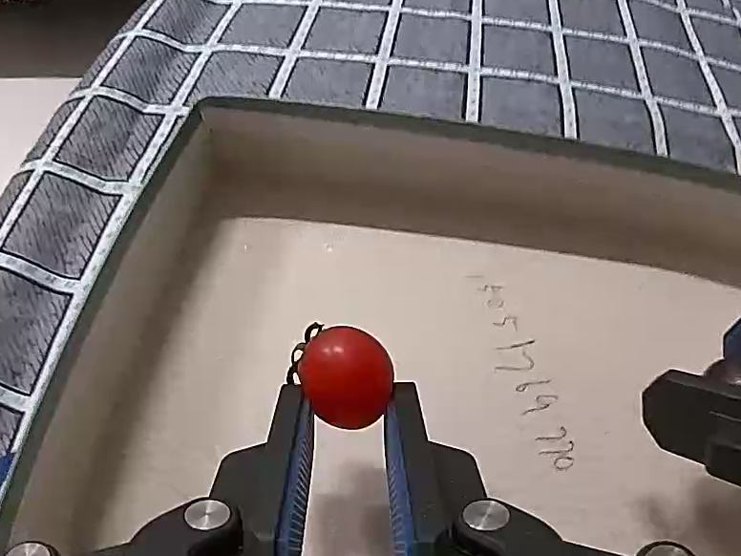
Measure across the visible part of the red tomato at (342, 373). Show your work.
Actual size ≈ 2.0 cm
Edges: (311, 339), (381, 415)
Size in the image = √((381 − 311)² + (415 − 339)²) = 103 px
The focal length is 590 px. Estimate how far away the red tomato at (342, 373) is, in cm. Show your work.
Depth = focal length × actual size ÷ size in the image = 590 × 2.0 ÷ 103 = 11.5 cm
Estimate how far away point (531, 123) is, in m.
0.216
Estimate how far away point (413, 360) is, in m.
0.158
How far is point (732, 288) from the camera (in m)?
0.167
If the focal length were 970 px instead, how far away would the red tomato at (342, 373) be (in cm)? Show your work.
Depth = focal length × actual size ÷ size in the image = 970 × 2.0 ÷ 103 = 18.8 cm
